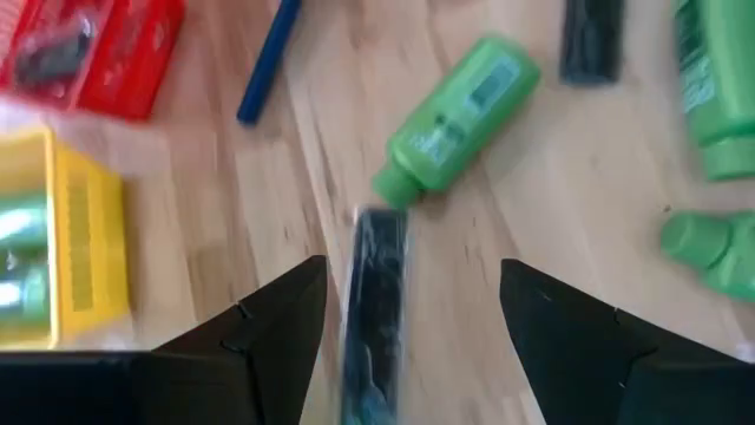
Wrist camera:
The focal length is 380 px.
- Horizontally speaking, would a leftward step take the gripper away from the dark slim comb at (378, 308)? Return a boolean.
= false
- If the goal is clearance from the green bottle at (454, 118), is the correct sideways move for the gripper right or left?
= left
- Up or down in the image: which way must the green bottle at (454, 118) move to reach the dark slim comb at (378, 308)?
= down
